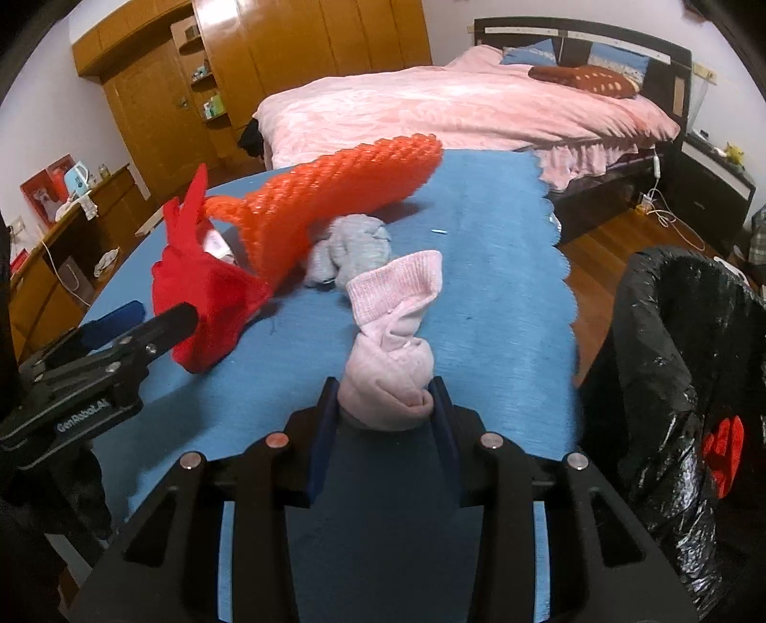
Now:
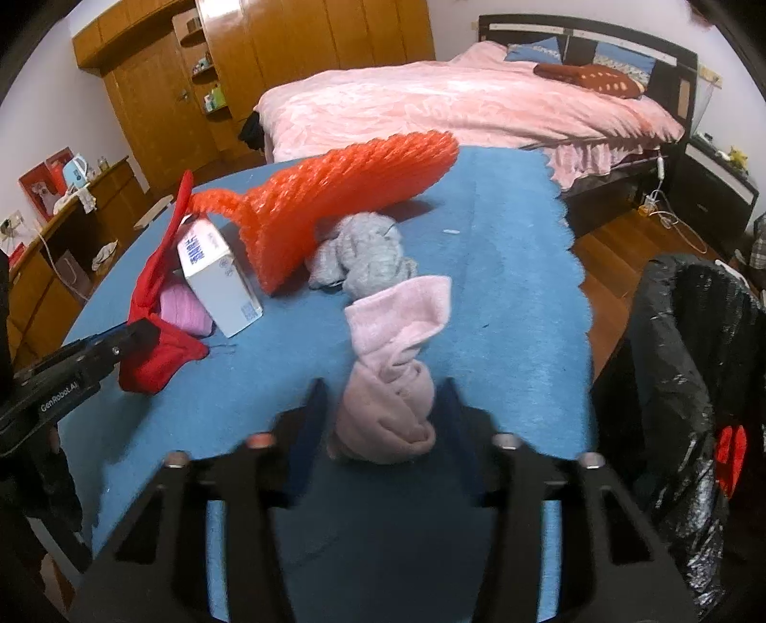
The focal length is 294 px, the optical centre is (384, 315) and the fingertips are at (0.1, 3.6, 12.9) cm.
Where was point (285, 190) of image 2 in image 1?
[279, 194]
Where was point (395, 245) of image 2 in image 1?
[383, 243]
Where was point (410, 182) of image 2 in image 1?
[398, 184]
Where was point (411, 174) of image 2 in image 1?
[398, 176]
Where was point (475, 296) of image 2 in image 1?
[462, 290]
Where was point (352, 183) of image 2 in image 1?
[342, 187]
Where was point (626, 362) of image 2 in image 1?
[609, 349]
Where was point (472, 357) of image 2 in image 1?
[458, 347]
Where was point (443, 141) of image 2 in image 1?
[426, 143]
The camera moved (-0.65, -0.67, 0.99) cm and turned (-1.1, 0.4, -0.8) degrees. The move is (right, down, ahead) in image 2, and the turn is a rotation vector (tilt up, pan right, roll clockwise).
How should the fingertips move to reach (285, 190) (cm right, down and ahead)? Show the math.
Match in image 1: (279, 194)
Lens distortion: too large to triangulate
Depth ≈ 11.0 cm
Right of the camera ≈ -4.1 cm
Down from the camera ≈ -5.2 cm
Offset = (right, down, depth) − fingertips = (-4.1, -5.2, 11.0) − (0.1, 3.6, 12.9) = (-4.2, -8.8, -1.9) cm
Between the fingers? no
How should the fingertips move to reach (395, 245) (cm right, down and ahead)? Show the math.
Match in image 1: (383, 243)
Lens distortion: small
With the camera's turn undone = (383, 243) rotated by (1.1, -0.4, 0.8) degrees = (382, 237)
Disparity in x = 382 − 395 = -13 px
Pixels from centre = 382 − 384 = -2 px
Depth = (focal length × move right − pixels from centre × move ahead) ÷ disparity = (294 × (-0.65) − (-2) × 0.99) ÷ (-13) = (-191.1 − (-1.98)) ÷ (-13) = -189.12 ÷ (-13) = 14.5 cm
Right of the camera = (x − centre x) × depth ÷ focal length = (395 − 384) × 14.5 ÷ 294 = 0.5 cm
Down from the camera = (y − centre y) × depth ÷ focal length = (245 − 315) × 14.5 ÷ 294 = -3.5 cm
Offset = (right, down, depth) − fingertips = (0.5, -3.5, 14.5) − (0.1, 3.6, 12.9) = (0.4, -7.1, 1.6) cm
Between the fingers? no
